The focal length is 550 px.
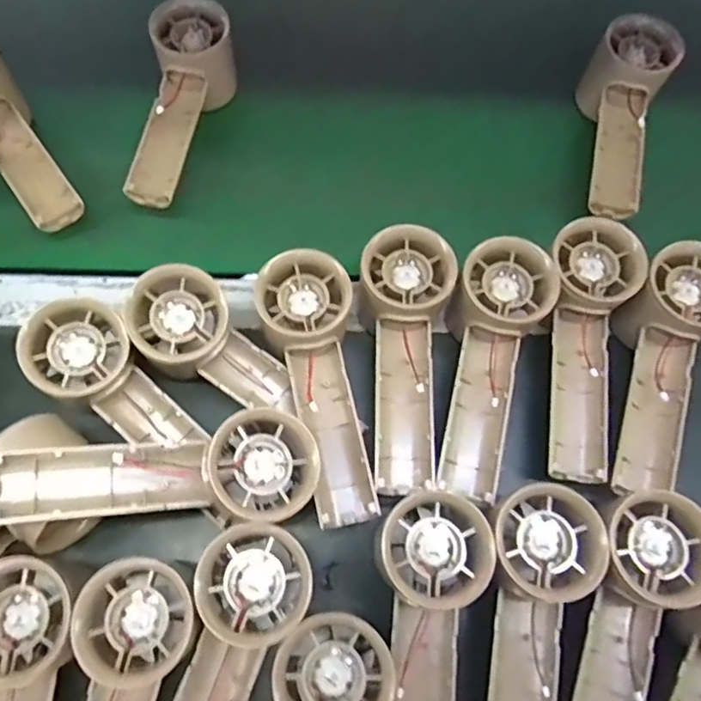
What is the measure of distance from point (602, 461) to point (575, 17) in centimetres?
37.0

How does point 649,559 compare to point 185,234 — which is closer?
point 649,559

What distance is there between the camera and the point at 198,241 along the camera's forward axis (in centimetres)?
64.7

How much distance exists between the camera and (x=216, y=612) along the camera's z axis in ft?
0.884

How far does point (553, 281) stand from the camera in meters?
0.338

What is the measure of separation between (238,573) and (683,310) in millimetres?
302

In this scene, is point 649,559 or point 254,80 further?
point 254,80

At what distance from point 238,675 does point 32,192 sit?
32.8 cm

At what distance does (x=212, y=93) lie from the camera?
1.398ft

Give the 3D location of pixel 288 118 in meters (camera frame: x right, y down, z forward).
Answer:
(-0.071, -0.256, 0.622)

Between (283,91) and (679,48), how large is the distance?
14.51 inches

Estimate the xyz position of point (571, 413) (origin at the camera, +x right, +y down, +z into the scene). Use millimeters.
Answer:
(136, 40, 345)

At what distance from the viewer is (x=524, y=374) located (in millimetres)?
377

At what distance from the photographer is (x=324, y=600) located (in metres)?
0.312

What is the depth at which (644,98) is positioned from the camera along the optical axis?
428 millimetres

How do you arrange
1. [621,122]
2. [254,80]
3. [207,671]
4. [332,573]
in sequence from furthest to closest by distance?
[254,80] → [621,122] → [332,573] → [207,671]

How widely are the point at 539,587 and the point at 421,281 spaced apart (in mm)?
182

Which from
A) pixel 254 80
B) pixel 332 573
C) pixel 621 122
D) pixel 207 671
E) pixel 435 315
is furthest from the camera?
pixel 254 80

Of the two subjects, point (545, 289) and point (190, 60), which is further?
point (190, 60)

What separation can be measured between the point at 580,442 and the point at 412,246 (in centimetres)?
15.7

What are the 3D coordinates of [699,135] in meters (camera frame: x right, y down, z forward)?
(0.480, -0.295, 0.798)

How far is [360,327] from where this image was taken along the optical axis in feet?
1.233

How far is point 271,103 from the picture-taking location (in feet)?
2.021
